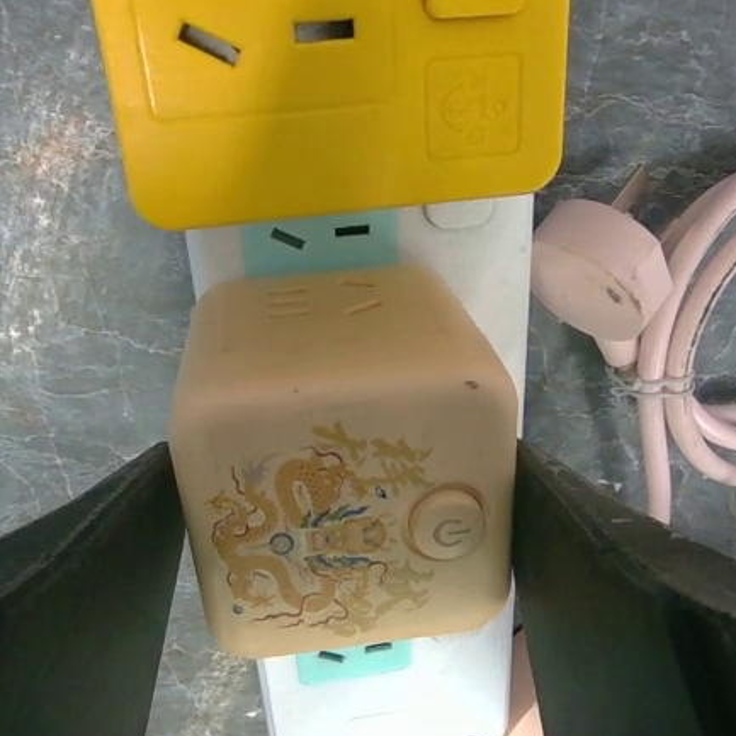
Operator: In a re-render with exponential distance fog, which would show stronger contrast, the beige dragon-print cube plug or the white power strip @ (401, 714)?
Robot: the beige dragon-print cube plug
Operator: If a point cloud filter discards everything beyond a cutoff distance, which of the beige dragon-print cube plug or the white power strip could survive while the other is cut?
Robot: the beige dragon-print cube plug
